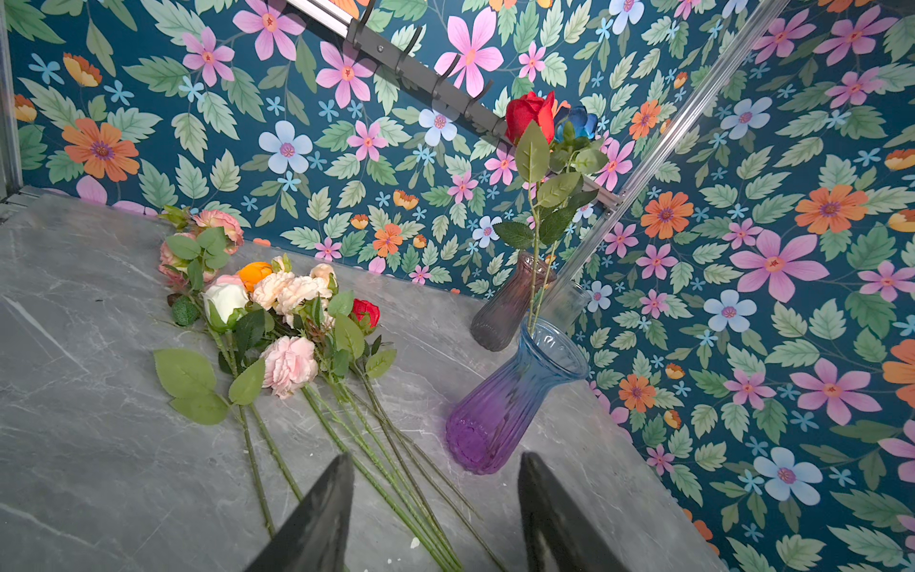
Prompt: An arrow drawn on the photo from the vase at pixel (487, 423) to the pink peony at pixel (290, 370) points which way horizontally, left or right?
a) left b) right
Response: a

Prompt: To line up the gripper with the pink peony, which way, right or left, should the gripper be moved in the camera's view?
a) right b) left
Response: b

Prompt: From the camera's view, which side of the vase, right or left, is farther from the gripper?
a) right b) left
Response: a

